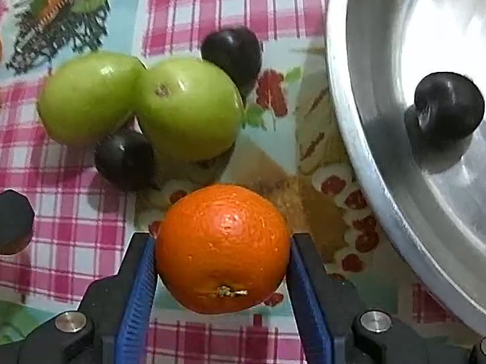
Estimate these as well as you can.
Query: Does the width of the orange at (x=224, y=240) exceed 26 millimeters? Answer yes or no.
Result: yes
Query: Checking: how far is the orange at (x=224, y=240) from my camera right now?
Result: The depth is 104 millimeters.
